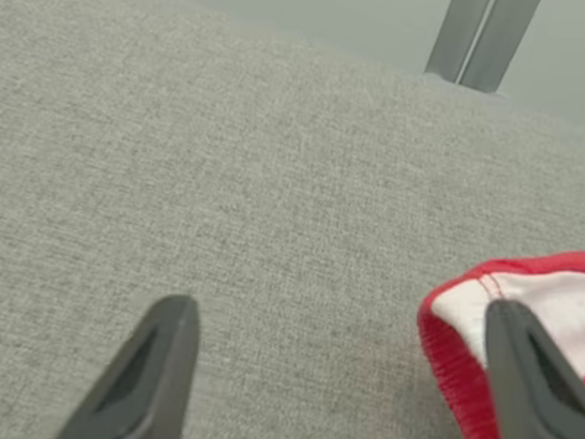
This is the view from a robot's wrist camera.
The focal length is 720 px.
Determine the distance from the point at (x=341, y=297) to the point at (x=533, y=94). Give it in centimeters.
54.0 cm
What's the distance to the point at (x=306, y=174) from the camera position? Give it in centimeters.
25.8 cm
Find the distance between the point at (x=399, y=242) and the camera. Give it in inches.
9.4 in
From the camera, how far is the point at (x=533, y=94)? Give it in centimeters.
68.6 cm
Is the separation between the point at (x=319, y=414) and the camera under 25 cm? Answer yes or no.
yes
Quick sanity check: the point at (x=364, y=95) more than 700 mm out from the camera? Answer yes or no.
no
